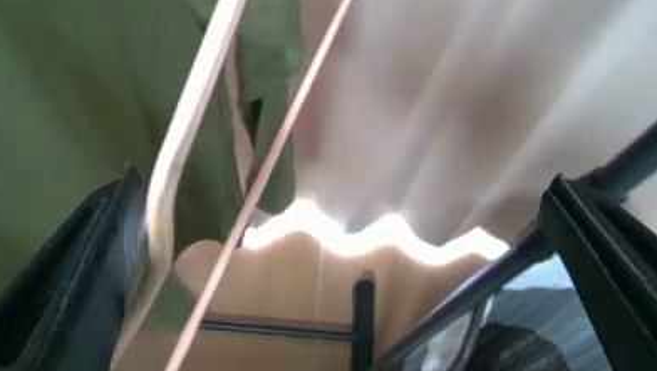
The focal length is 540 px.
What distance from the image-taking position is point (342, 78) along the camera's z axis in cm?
73.0

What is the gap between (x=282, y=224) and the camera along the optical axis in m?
1.070

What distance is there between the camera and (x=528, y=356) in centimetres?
95.9

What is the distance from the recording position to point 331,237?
1.079 meters

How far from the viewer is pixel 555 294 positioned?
33.01 inches
